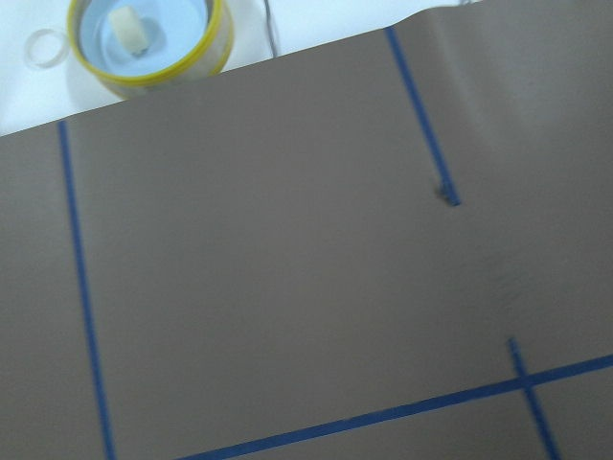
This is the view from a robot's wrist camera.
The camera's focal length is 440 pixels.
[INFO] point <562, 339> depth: 0.40 m
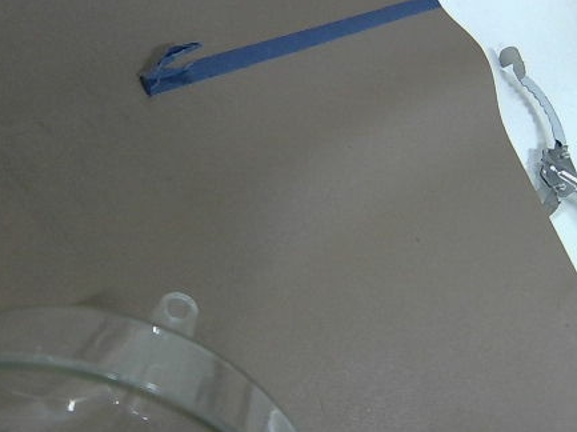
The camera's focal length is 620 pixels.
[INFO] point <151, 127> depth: 0.25 m
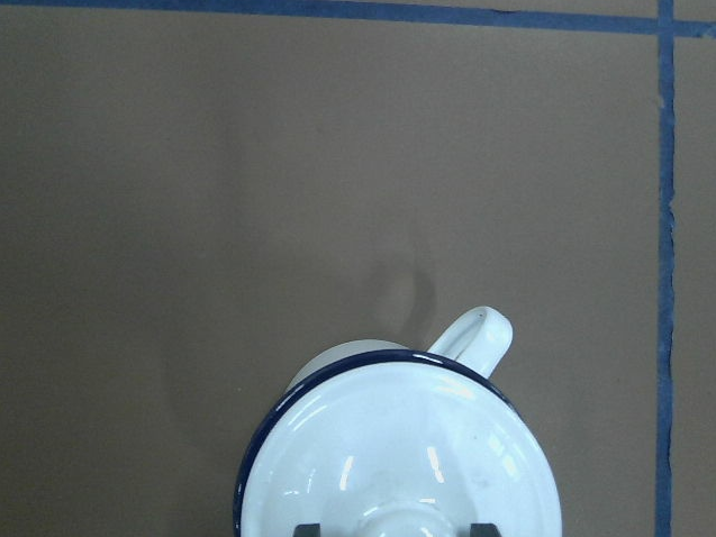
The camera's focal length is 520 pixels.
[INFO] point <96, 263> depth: 0.28 m
